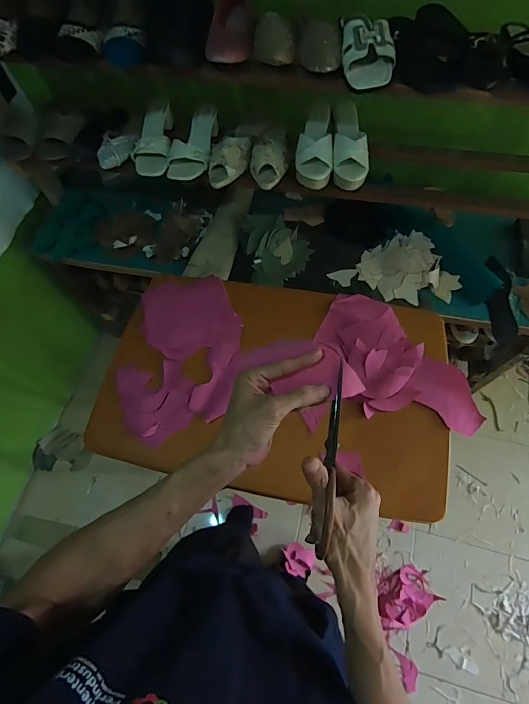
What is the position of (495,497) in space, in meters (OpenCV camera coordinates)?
(0.827, 0.522, 1.329)

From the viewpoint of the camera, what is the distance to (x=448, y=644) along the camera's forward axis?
117.1cm

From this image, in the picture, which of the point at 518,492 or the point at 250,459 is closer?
the point at 250,459

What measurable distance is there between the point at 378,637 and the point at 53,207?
1.353 m

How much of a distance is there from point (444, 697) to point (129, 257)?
160.8cm

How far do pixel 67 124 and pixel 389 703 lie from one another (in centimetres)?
124.0

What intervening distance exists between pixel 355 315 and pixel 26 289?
1.039m

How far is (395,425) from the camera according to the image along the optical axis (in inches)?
29.30

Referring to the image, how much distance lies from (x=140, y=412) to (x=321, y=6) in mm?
921

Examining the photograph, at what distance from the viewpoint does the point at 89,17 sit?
0.688 meters

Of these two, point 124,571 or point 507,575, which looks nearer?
point 124,571

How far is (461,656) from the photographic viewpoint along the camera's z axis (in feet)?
3.793

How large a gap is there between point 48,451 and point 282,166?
137.2cm

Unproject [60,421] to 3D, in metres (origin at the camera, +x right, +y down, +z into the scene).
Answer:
(-0.829, 0.280, 1.500)

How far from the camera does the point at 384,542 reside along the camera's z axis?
129.6 centimetres

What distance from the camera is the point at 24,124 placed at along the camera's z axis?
936mm

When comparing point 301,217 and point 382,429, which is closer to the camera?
point 382,429

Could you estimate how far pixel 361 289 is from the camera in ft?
3.351

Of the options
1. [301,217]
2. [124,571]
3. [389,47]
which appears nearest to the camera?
[124,571]

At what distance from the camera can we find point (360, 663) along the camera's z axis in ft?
1.107

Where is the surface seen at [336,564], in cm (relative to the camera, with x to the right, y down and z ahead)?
(7.0, 20.5, 35.8)

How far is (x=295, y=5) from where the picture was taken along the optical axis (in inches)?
29.68

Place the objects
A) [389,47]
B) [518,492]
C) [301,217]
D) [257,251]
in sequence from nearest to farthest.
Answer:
[389,47], [257,251], [301,217], [518,492]
